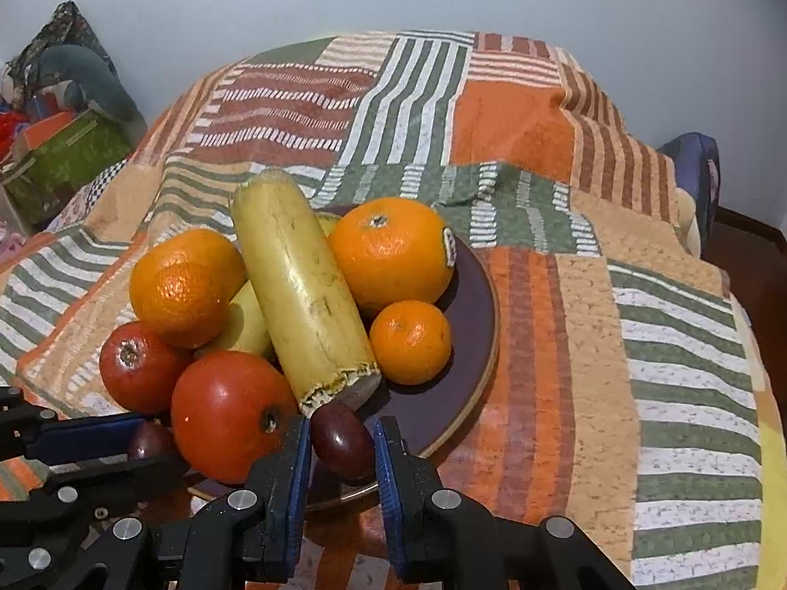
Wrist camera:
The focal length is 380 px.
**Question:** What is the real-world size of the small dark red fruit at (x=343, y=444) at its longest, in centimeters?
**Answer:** Roughly 3.1 cm

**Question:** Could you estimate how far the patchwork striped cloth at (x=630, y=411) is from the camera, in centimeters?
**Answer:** Roughly 13.0 cm

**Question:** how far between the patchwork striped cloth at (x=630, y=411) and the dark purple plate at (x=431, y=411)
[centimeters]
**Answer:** Roughly 9.8 cm

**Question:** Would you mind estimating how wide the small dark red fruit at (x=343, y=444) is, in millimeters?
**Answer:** Roughly 19 mm

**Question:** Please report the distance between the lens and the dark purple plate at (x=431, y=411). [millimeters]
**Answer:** Roughly 138 mm

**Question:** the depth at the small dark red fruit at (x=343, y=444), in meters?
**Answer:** Roughly 0.120 m

